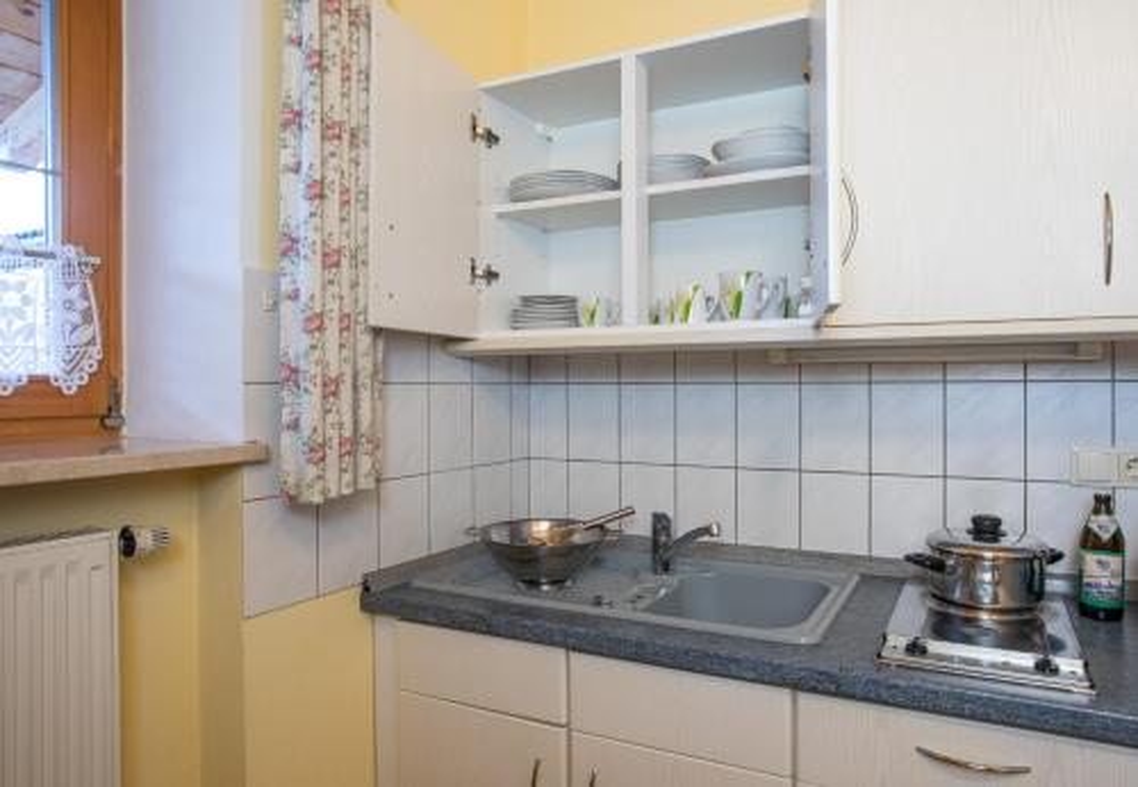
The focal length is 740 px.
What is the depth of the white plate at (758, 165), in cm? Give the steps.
Edge pixels: (709, 168), (808, 156)
Actual size ≈ 20.1 cm
Size in the image = √((808 − 709)² + (168 − 156)²) = 100 px
Distance = focal length × actual size / size in the image = 740 × 20.1 / 100 = 148.7 cm
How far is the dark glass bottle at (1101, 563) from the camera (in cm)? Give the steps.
Edge pixels: (1102, 491), (1101, 620)
Actual size ≈ 22.9 cm
Size in the image = √((1102 − 1101)² + (620 − 491)²) = 129 px
Distance = focal length × actual size / size in the image = 740 × 22.9 / 129 = 131.4 cm
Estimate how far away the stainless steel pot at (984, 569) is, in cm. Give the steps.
Edge pixels: (903, 557), (1064, 556)
Actual size ≈ 28.2 cm
Size in the image = √((1064 − 903)² + (557 − 556)²) = 161 px
Distance = focal length × actual size / size in the image = 740 × 28.2 / 161 = 129.6 cm
